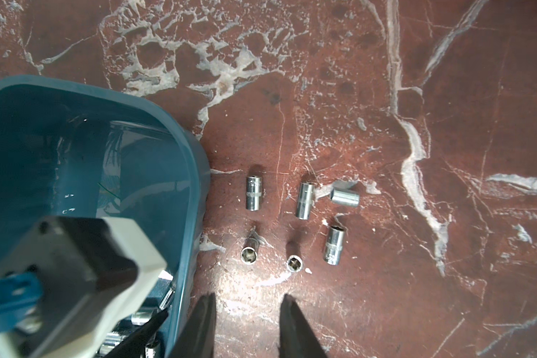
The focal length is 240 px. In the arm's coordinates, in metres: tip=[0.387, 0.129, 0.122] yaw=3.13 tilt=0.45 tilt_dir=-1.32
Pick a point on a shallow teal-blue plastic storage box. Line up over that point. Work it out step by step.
Shallow teal-blue plastic storage box: pixel (68, 148)
Going straight down, the gripper lands at: (262, 229)
Offset right in the picture ≈ -0.176 m
Offset up in the picture ≈ 0.063 m
Picture right, in the arm's axes = (cos(yaw), sin(yaw)) = (cos(3.13), sin(3.13)) = (-1.000, 0.012)
Picture up, in the arm's axes = (-sin(yaw), cos(yaw)) = (-0.012, -1.000)
Move = offset right · picture right + offset up · picture up = -0.176 · (-1.000, 0.012) + 0.063 · (-0.012, -1.000) = (0.175, -0.065) m
New position = tip + move = (0.387, 0.129) + (0.175, -0.065) = (0.562, 0.064) m
Length of the move = √(0.175² + (-0.065)²) = 0.187 m
Lined up before the move (within 0.02 m)? 0.187 ≥ 0.02, so no
